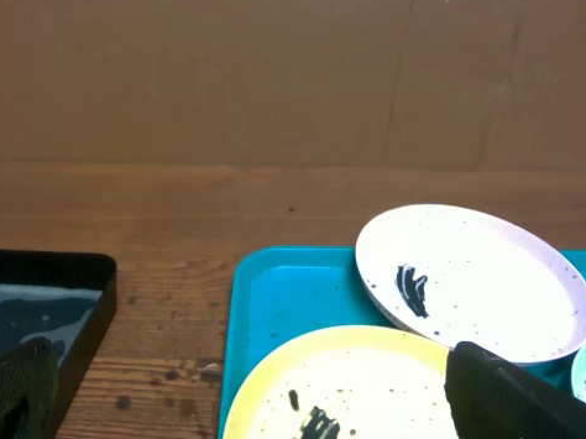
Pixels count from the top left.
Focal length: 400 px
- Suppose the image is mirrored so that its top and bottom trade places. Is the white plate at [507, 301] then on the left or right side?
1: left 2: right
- 2
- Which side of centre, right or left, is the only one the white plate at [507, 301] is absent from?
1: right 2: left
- 2
